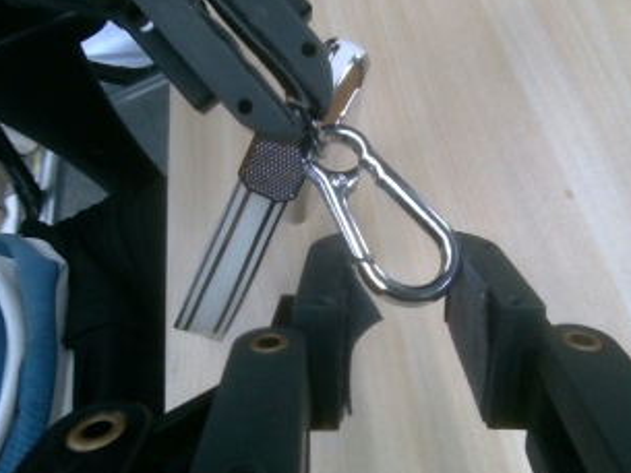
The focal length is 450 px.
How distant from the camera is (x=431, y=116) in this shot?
208 millimetres

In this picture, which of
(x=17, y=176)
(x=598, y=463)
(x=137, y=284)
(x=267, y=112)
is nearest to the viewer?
(x=598, y=463)

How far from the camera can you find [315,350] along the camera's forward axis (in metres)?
0.07

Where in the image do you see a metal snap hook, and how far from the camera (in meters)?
[392,234], 0.191 meters

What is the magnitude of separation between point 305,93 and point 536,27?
17.0cm

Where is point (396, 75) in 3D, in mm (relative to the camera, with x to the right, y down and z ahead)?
(41, -82, 226)

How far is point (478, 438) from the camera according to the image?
0.15m

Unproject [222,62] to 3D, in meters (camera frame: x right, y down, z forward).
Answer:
(-0.018, -0.034, 0.089)

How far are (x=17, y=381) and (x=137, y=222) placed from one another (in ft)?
0.42

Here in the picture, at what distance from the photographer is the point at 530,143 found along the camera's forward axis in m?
0.18

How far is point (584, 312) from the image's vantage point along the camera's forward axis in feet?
0.49

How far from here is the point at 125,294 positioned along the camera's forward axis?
293 mm

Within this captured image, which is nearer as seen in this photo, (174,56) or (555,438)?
(555,438)

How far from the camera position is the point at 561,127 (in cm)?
18.1

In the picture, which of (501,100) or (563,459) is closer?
(563,459)

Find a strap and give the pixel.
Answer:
[232,255]

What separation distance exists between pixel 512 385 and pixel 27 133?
1.502 feet

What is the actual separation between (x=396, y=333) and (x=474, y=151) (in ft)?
0.28

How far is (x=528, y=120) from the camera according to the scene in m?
0.19
